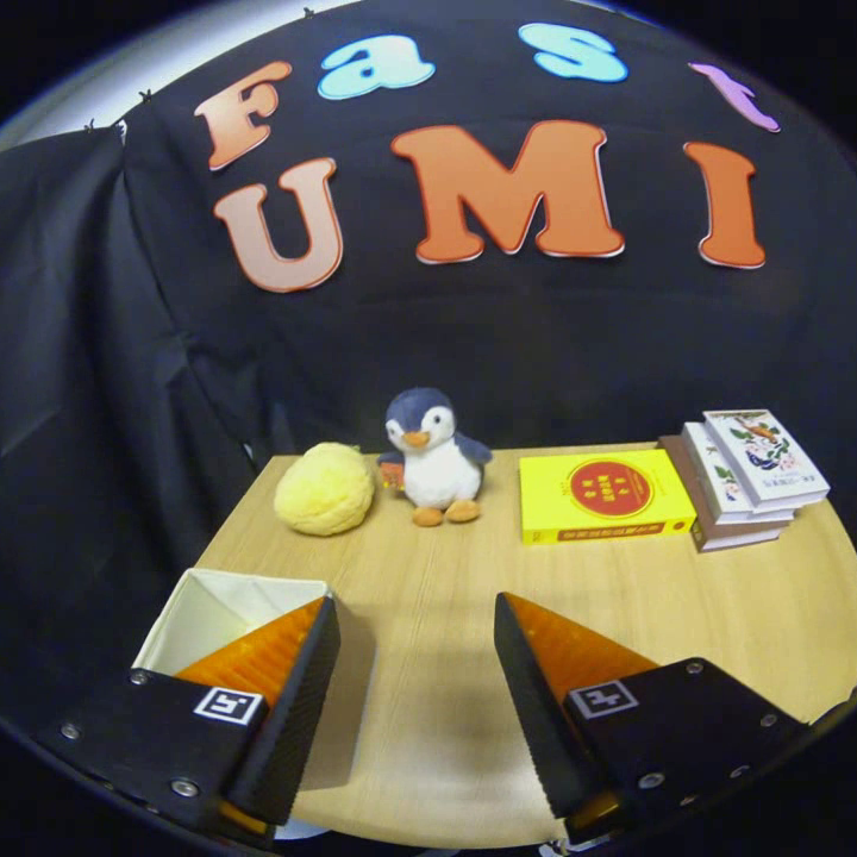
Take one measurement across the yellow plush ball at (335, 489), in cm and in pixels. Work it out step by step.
True size ≈ 15.5 cm
Endpoints: (275, 489), (375, 489)
Size in the image = 375 − 275 = 100 px
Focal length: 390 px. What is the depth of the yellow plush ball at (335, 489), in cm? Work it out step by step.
Depth = focal length × true size ÷ size in the image = 390 × 15.5 ÷ 100 = 60.5 cm
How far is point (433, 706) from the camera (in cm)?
33.0
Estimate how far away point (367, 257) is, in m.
0.656
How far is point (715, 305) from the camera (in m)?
0.495
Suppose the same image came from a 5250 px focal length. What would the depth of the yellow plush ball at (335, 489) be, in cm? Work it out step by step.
Depth = focal length × true size ÷ size in the image = 5250 × 15.5 ÷ 100 = 813.8 cm
